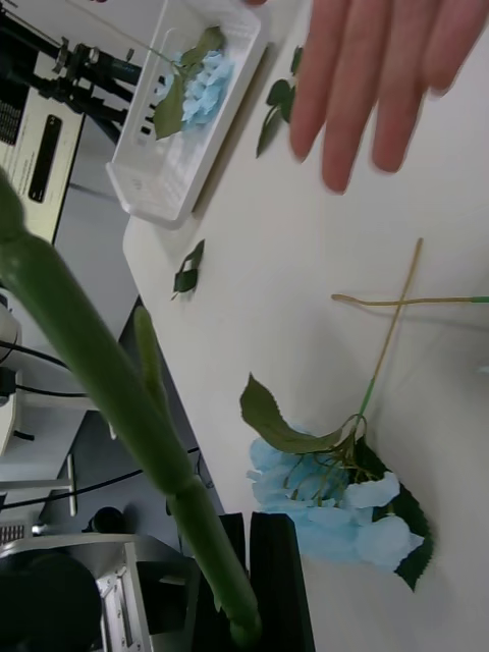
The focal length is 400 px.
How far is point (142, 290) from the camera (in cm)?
90.3
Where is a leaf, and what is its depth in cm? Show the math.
Pixel: (259, 409)
Opposite edges: (241, 398), (326, 450)
Size in the image = √((326 − 241)² + (450 − 398)²) = 100 px
Physical size ≈ 8.4 cm
Depth = focal length × physical size / size in the image = 400 × 8.4 / 100 = 33.6 cm
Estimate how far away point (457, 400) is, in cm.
30.3
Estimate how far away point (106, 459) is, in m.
3.048
